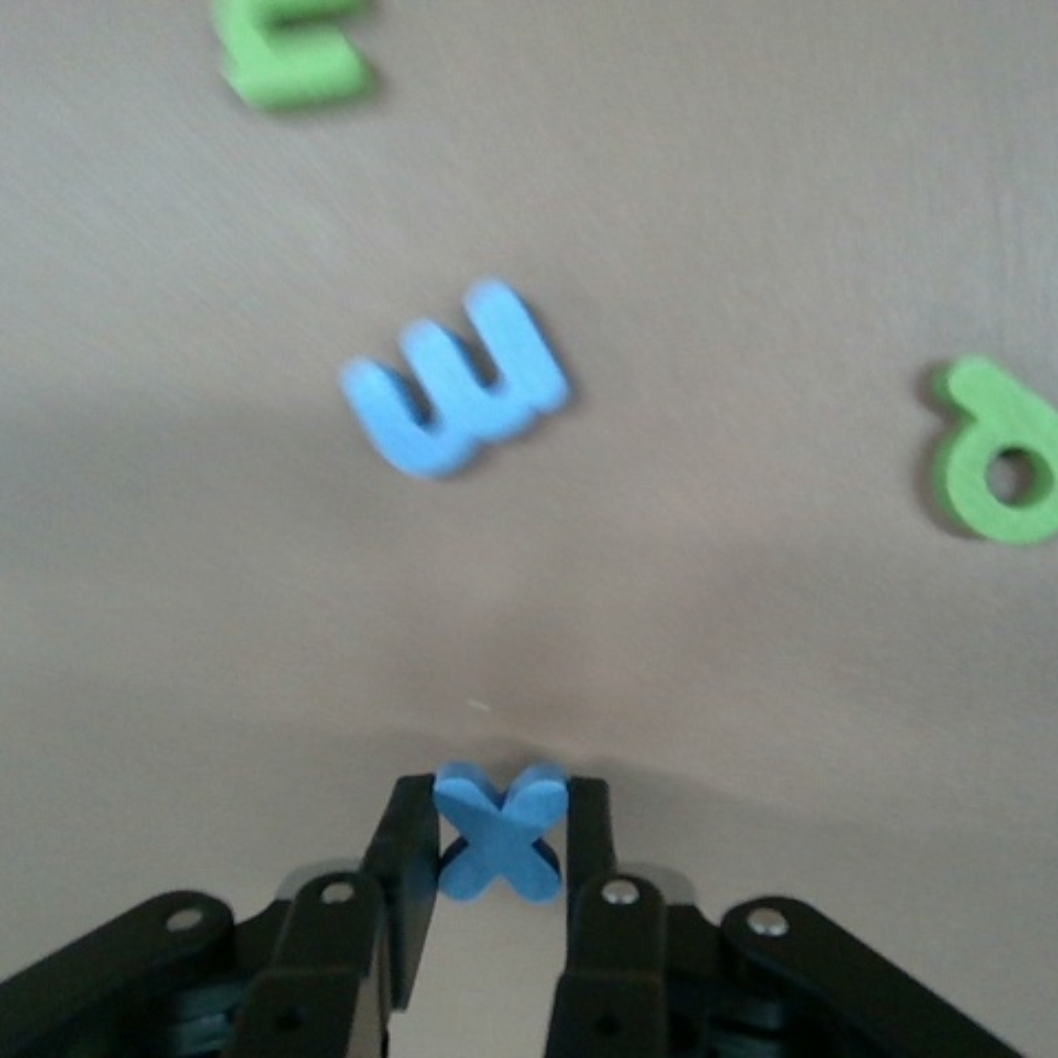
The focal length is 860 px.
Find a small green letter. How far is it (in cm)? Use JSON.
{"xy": [1003, 417], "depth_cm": 14.5}
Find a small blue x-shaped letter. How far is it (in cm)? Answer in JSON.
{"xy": [499, 825], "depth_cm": 15.8}
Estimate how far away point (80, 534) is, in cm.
17.5
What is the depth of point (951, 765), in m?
0.16
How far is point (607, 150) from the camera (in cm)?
15.3
